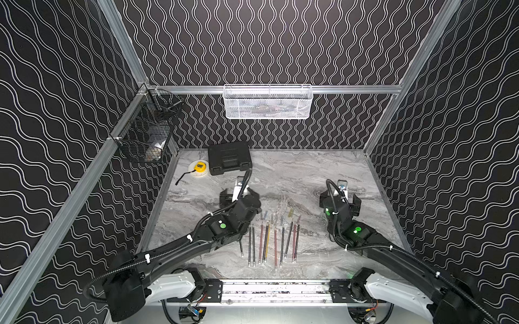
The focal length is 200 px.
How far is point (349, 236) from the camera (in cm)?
58.8
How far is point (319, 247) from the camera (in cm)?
86.7
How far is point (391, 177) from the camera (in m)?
1.036
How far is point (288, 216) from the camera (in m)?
0.957
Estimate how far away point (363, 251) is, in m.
0.555
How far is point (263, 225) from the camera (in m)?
0.935
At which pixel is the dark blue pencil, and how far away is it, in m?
(265, 240), 0.879 m
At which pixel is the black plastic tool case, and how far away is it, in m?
(222, 157), 1.118 m
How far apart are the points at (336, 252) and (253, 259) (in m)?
0.352
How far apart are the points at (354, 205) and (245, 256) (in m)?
0.478
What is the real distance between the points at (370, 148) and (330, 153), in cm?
24.3
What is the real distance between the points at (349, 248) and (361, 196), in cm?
52.2
